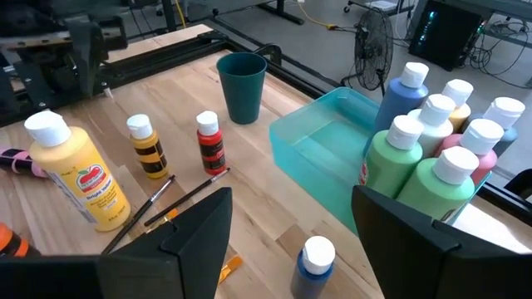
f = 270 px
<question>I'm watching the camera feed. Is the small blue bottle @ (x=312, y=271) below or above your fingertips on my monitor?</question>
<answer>In the picture, the small blue bottle @ (x=312, y=271) is below the fingertips.</answer>
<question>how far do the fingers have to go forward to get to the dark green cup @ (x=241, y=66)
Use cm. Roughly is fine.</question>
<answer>The dark green cup @ (x=241, y=66) lies ahead of the gripper tips, along the gripper axis, by 40cm.</answer>
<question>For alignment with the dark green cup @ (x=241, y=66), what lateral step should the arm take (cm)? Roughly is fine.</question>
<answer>Measured sideways from the fingers, the position of the dark green cup @ (x=241, y=66) is 7cm left.</answer>
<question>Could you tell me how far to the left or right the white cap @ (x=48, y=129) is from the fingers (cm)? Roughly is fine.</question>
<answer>Laterally, the white cap @ (x=48, y=129) lies away from the gripper tips by 21cm left.</answer>
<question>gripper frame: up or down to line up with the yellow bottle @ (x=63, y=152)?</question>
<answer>For pointing at the yellow bottle @ (x=63, y=152), the required vertical shift in the gripper frame is down.</answer>
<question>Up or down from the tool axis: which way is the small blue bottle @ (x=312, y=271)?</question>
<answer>In gripper coordinates, pointing straight at the small blue bottle @ (x=312, y=271) requires the gripper to move down.</answer>
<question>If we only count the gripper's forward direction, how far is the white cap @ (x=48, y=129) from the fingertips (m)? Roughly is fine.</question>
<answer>The forward offset of the white cap @ (x=48, y=129) from the gripper's fingertips along the approach axis is 0.13m.</answer>
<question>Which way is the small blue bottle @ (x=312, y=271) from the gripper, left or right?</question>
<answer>To center on the small blue bottle @ (x=312, y=271), the arm must translate right.</answer>
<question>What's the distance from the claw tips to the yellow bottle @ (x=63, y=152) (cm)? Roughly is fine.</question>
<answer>The yellow bottle @ (x=63, y=152) lies roughly 25cm from the fingertips.</answer>
